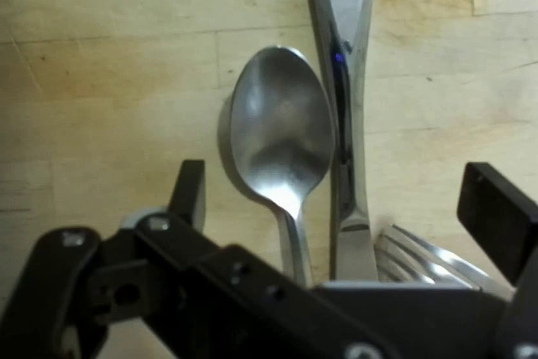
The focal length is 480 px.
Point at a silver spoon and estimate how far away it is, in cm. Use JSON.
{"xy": [281, 126], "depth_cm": 18.6}
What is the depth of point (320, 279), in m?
0.203
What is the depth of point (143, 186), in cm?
19.5
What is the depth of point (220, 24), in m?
0.194
